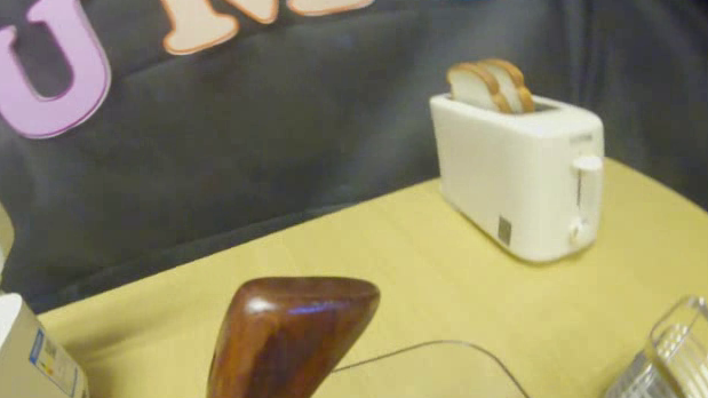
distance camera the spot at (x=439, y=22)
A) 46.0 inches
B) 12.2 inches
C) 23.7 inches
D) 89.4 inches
C)
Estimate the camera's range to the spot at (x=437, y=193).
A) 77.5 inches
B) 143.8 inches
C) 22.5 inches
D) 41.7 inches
C)
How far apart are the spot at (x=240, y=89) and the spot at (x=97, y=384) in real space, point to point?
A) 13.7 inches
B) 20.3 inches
B)
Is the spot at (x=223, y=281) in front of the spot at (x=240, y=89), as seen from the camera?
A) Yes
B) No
A)
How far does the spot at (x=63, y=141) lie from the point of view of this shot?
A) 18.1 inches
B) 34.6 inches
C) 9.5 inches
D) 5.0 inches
A)
